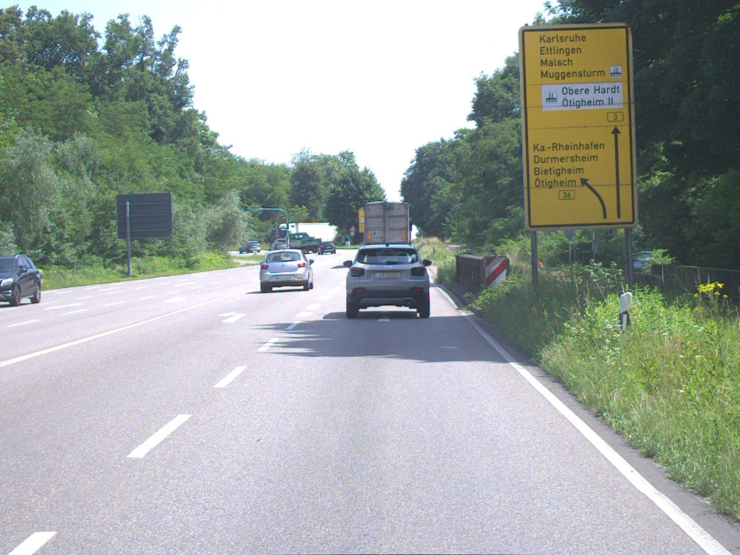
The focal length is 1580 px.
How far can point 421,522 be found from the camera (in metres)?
8.98

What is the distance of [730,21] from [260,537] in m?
26.5

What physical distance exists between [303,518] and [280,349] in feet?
47.3

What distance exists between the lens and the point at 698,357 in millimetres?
15315

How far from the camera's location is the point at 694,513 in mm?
9449

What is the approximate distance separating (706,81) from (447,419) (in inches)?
632

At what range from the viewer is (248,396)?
642 inches

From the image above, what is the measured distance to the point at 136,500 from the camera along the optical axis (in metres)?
9.68

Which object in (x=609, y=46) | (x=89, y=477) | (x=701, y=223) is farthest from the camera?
(x=701, y=223)

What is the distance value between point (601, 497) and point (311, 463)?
2447mm

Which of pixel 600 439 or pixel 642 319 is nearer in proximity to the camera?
pixel 600 439

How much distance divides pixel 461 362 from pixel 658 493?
10849mm

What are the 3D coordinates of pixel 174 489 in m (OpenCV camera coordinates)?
(-1.24, 1.33, 10.10)

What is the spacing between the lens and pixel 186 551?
8052 millimetres

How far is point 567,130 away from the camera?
97.2ft

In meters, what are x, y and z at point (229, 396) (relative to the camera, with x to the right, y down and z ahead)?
(-1.45, 1.22, 16.37)

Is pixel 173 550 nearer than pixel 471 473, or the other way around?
pixel 173 550

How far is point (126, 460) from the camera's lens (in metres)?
11.4

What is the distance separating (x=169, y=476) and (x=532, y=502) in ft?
8.30

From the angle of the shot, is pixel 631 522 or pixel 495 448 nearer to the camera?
pixel 631 522

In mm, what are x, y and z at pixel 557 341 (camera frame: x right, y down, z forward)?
(2426, 826, 20496)

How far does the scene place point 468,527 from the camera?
872 centimetres

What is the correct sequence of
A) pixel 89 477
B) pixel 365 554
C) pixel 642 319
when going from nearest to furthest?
pixel 365 554, pixel 89 477, pixel 642 319
